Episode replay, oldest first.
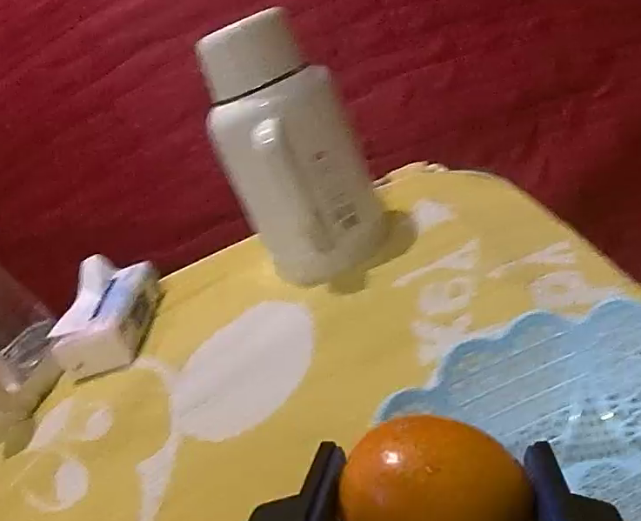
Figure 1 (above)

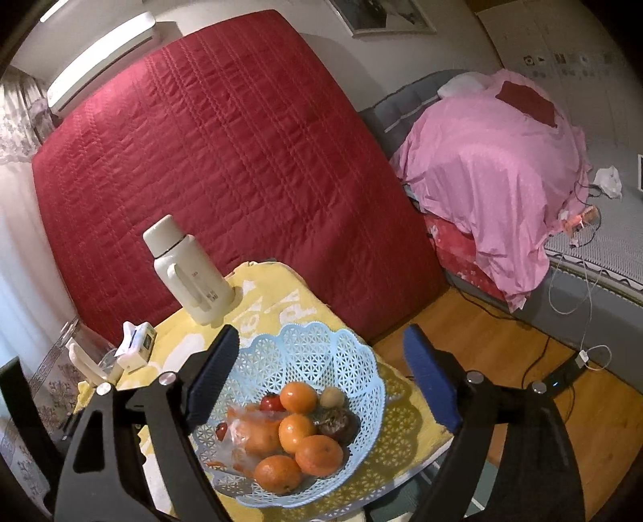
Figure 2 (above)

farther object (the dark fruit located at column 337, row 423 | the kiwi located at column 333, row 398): the kiwi
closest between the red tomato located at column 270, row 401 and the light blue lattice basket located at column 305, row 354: the red tomato
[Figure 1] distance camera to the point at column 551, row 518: 81 mm
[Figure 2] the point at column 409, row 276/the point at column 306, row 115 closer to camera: the point at column 306, row 115
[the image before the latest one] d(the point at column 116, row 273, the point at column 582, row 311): 504 mm
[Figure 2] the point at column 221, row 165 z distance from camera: 955 mm
